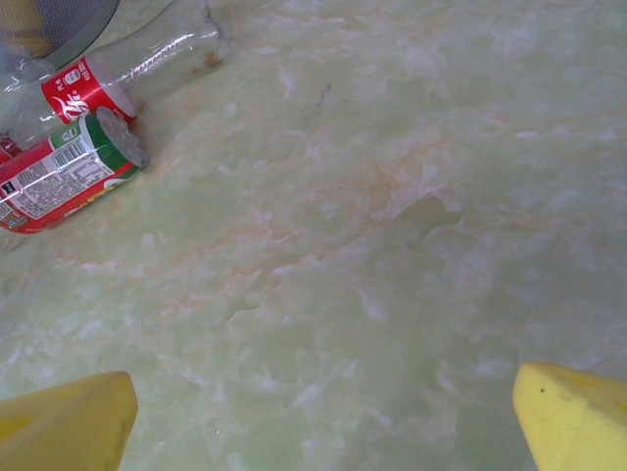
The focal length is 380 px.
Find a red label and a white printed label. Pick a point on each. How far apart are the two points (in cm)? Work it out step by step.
Red label: at (72, 92), depth ≈ 32.2 cm
White printed label: at (72, 169), depth ≈ 30.0 cm
Offset across the image ≈ 7.1 cm
Depth offset = 32.2 - 30.0 = 2.2 cm
Total distance = sqrt(offset across the image^2 + depth offset^2) = sqrt(7.1^2 + 2.2^2) = 7.4 cm
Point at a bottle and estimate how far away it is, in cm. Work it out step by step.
Pixel: (133, 71)
Opposite edges: (14, 144), (214, 21)
Size in the image = sqrt((214 - 14)^2 + (144 - 21)^2) = 235 px
Physical size ≈ 21.8 cm
Depth = focal length * physical size / size in the image = 380 * 21.8 / 235 = 35.3 cm
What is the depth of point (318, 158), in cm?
31.1
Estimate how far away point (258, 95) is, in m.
0.35
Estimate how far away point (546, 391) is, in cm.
7.8
